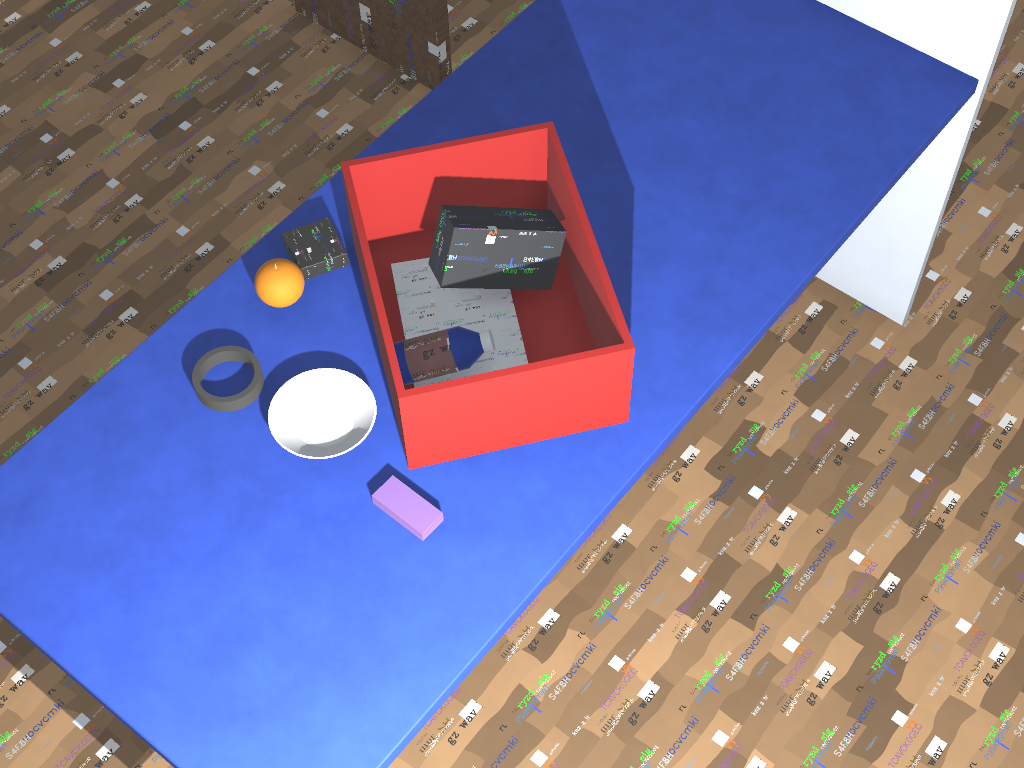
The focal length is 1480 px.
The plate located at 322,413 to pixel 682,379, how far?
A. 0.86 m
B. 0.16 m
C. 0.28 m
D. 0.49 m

D

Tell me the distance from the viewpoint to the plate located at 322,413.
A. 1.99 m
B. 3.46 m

A

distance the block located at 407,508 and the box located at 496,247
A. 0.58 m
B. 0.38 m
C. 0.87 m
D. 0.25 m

B

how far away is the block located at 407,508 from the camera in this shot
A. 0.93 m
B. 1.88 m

B

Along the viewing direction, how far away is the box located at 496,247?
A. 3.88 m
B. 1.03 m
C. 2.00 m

C

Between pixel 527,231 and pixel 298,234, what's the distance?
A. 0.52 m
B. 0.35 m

B

